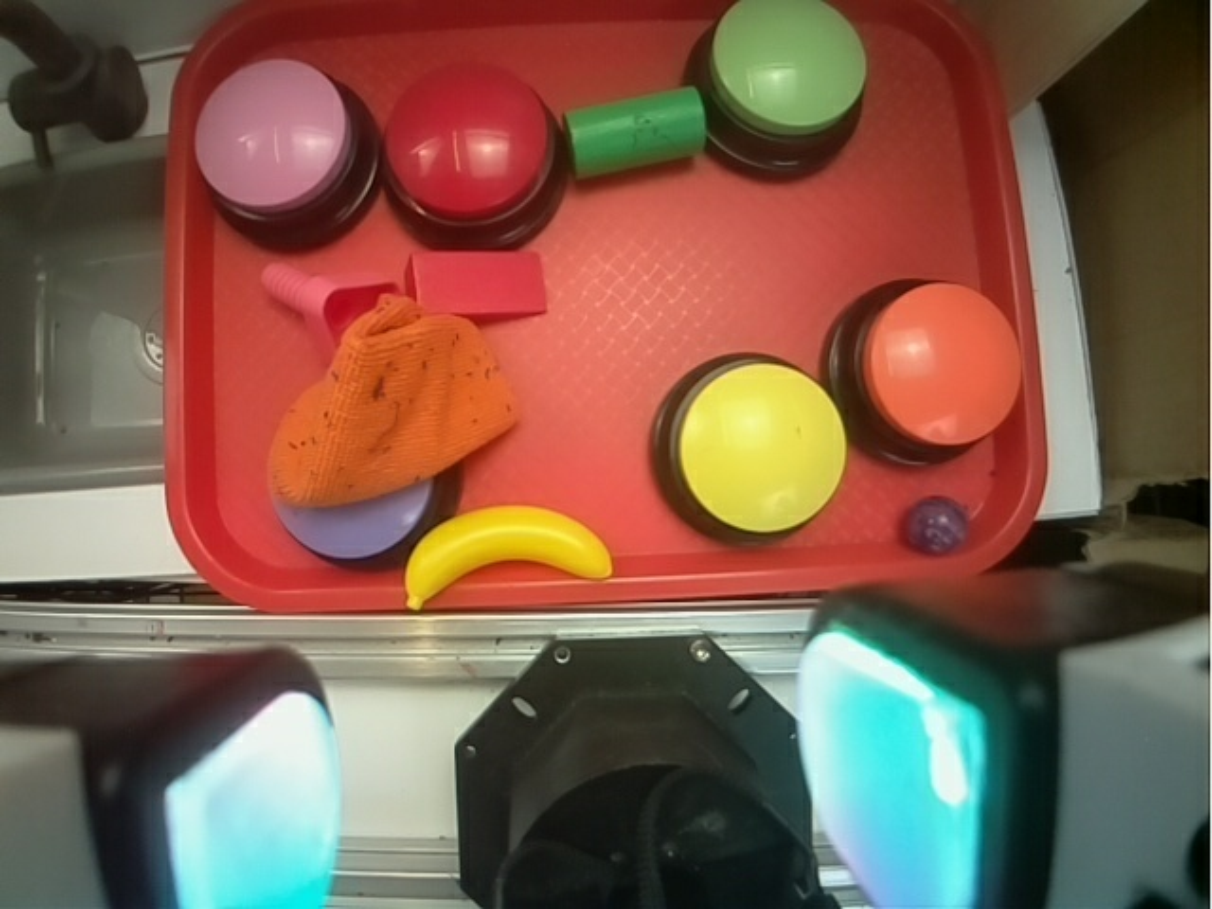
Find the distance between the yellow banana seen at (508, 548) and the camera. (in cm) 27.4 cm.
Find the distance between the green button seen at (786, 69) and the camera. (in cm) 27.0 cm.
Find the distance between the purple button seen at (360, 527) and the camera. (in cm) 26.2 cm.
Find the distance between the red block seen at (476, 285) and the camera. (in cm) 28.4 cm.
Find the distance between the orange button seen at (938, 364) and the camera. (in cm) 26.3 cm.
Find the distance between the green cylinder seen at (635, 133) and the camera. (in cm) 27.5 cm.
